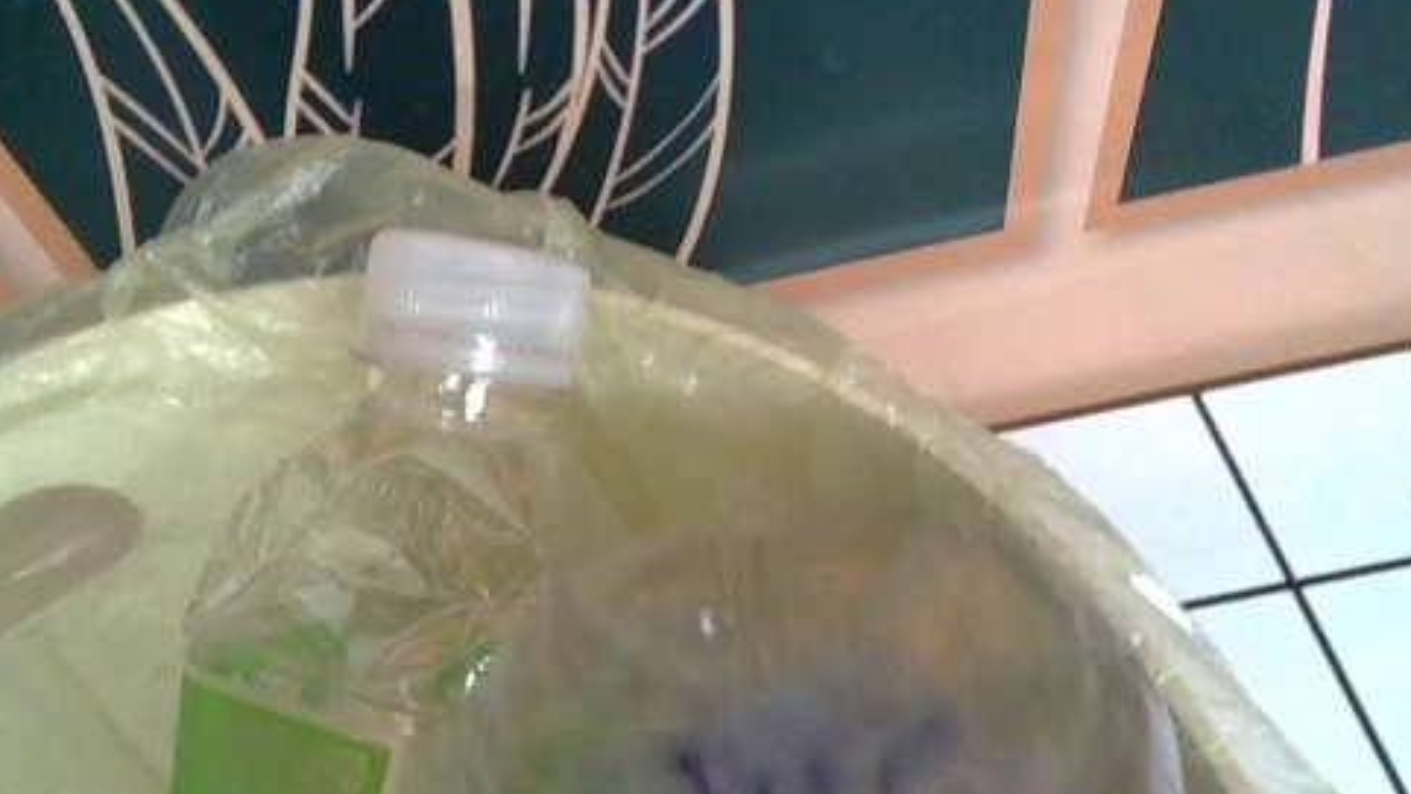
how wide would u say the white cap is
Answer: 1.8 centimetres
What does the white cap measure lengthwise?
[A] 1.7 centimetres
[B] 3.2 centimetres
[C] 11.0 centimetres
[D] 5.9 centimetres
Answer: [B] 3.2 centimetres
